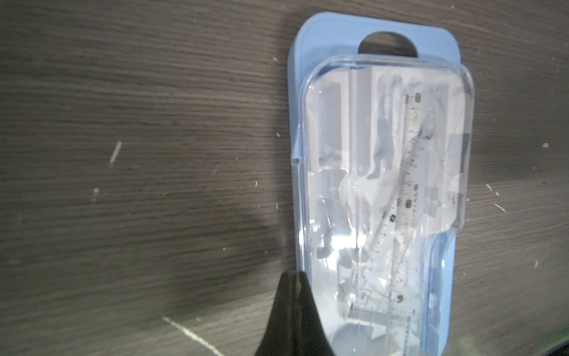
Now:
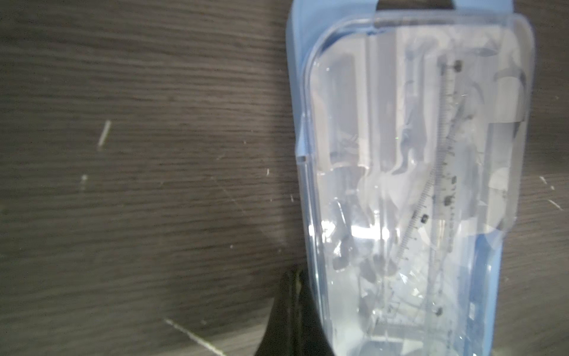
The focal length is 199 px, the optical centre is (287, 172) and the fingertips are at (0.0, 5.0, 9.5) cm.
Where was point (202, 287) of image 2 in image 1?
[197, 287]
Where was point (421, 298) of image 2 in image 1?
[387, 287]
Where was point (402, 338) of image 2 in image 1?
[370, 322]
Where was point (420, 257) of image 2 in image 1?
[388, 251]
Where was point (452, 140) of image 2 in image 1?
[414, 155]
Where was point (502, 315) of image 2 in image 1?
[462, 306]
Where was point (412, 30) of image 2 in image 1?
[384, 68]
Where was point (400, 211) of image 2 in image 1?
[373, 210]
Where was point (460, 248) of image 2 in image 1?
[420, 244]
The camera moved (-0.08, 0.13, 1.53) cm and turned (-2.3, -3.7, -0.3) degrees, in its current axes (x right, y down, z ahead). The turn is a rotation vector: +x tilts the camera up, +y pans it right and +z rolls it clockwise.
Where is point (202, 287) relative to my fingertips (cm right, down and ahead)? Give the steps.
Same point in image 1: (197, 287)
Lens distortion: small
Corrected for the turn = (197, 287) rotated by (2.3, 3.7, 0.3) degrees = (213, 273)
Parallax in y = 273 - 287 = -14 px
Pixels from centre = 273 - 172 = 101 px
Depth = (focal length × move down - pixels from centre × move ahead) / parallax = (199 × 0.13 - 101 × 1.53) / (-14) = (25.87 - 154.53) / (-14) = -128.66 / (-14) = 9.2 cm
Right of the camera ≈ -3.9 cm
Down from the camera ≈ 5.0 cm
Offset = (right, down, depth) - fingertips = (-3.9, 5.0, 9.2) - (0.0, 5.0, 9.5) = (-3.9, 0.0, -0.3) cm
Between the fingers? maybe
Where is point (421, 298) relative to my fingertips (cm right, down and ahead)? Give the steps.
Same point in image 1: (387, 287)
Lens distortion: small
Corrected for the turn = (387, 287) rotated by (2.3, 3.7, 0.3) degrees = (401, 281)
Parallax in x = 401 - 421 = -20 px
Pixels from centre = 401 - 287 = 114 px
Depth = (focal length × move right - pixels from centre × move ahead) / parallax = (199 × (-0.08) - 114 × 1.53) / (-20) = (-15.92 - 174.42) / (-20) = -190.34 / (-20) = 9.5 cm
Right of the camera ≈ 6.4 cm
Down from the camera ≈ 5.6 cm
Offset = (right, down, depth) - fingertips = (6.4, 5.6, 9.5) - (0.0, 5.0, 9.5) = (6.4, 0.6, 0.0) cm
Between the fingers? no
